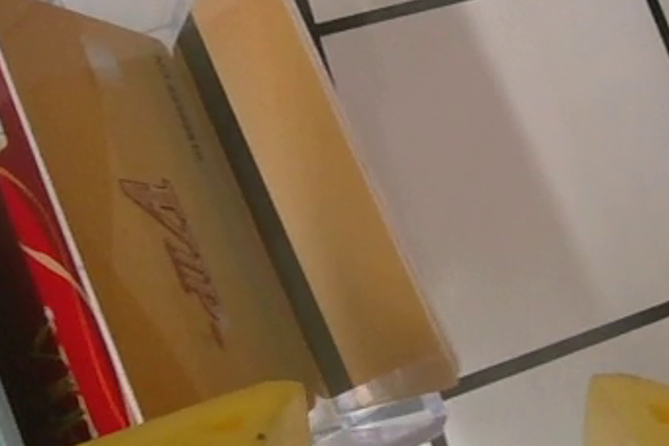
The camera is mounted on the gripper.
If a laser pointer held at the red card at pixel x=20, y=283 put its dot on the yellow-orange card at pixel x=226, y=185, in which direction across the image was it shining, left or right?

right

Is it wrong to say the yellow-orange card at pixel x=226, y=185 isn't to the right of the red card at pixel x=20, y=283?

yes

